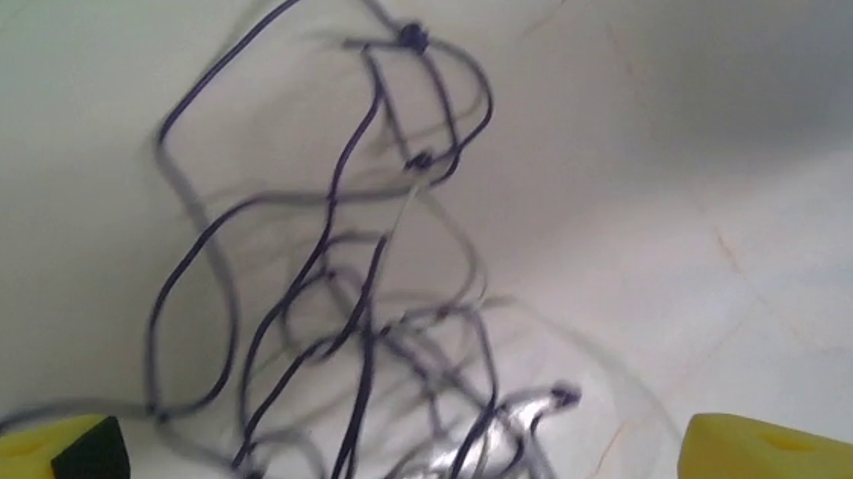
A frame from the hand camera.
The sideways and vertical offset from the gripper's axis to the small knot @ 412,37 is 0.4 cm to the right and 4.4 cm up.
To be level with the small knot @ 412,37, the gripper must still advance 11.9 cm.
